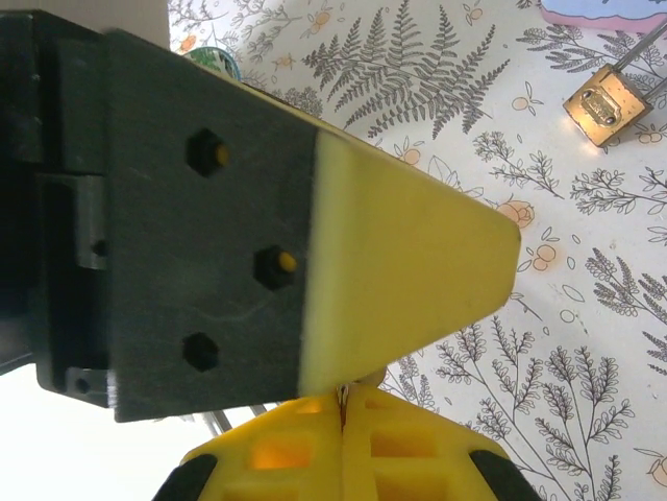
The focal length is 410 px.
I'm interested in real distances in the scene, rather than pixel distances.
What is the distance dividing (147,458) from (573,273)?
323mm

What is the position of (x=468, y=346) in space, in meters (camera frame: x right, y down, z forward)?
(0.069, 0.050, 0.212)

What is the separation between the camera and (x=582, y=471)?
0.177 metres

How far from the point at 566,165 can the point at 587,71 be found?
0.176ft

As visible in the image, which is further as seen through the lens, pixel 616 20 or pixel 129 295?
pixel 616 20

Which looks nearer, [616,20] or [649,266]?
[649,266]

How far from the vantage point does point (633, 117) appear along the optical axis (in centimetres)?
18.3

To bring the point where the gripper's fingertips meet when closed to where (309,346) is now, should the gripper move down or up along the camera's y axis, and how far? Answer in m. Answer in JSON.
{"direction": "up", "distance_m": 0.023}

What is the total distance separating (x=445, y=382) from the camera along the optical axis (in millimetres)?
214

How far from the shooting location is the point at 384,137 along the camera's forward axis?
0.268 m

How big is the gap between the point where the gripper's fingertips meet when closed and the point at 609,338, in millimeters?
152

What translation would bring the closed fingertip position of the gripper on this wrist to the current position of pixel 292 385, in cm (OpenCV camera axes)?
(-0.7, -1.7, -3.7)

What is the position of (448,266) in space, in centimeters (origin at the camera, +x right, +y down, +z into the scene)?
(1.7, 0.3, 6.2)

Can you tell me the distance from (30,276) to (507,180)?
0.708ft

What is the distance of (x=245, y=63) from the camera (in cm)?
35.9

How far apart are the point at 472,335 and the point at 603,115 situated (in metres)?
0.124

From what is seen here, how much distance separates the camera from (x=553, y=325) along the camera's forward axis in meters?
0.195

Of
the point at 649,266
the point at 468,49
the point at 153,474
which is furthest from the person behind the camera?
the point at 153,474

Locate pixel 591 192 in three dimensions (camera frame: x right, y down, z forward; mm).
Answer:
(127, -29, 200)

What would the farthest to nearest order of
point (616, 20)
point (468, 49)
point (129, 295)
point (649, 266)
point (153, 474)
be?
point (153, 474) → point (468, 49) → point (616, 20) → point (649, 266) → point (129, 295)

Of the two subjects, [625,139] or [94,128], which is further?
[625,139]

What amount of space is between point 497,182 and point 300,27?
0.218m

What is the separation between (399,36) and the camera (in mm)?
281

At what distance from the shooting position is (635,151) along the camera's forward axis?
0.195 metres

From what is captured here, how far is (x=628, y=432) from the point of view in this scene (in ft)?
0.564

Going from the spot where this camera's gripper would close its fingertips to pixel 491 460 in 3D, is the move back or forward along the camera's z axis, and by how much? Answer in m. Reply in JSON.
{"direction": "back", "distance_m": 0.033}

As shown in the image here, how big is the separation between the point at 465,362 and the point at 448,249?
0.169 metres
